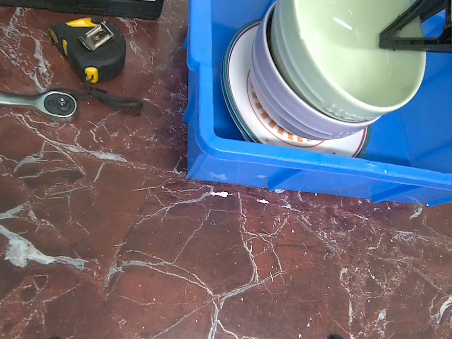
Which one is closer to the lens, the lavender bowl or the blue plastic bin, in this image? Format: JSON -> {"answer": "lavender bowl"}
i wonder if the tape measure is wider than 3 inches
Format: JSON -> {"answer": false}
How far away from the viewer does the tape measure sit (inches)? A rough figure will do. Format: JSON -> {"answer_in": 11}
